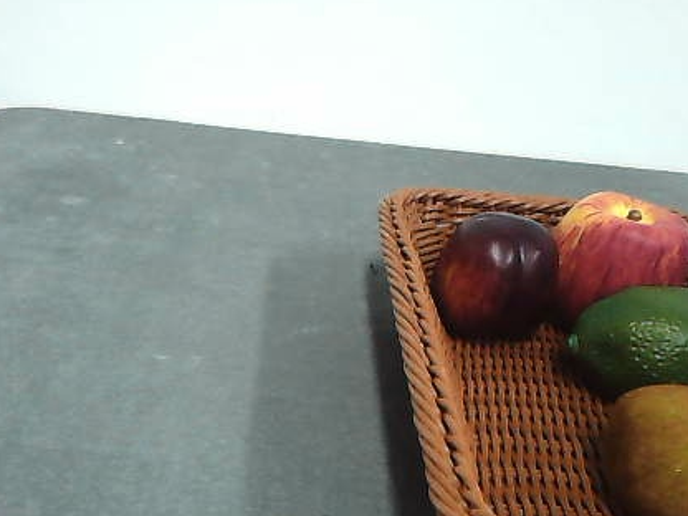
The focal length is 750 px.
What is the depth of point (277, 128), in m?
0.70
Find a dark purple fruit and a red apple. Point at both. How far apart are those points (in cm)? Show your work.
Dark purple fruit: pixel (496, 272), depth ≈ 36.6 cm
Red apple: pixel (624, 250), depth ≈ 36.6 cm
Gap in the image plane ≈ 6.2 cm
Depth gap = 36.6 - 36.6 = 0.0 cm
Straight-line distance = √(gap in the image plane² + depth gap²) = √(6.2² + 0.0²) = 6.2 cm
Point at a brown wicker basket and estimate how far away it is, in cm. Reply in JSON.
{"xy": [463, 462], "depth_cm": 22.6}
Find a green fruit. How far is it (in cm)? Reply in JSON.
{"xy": [665, 338], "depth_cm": 32.7}
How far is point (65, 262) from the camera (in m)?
0.44
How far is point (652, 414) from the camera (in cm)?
27.7
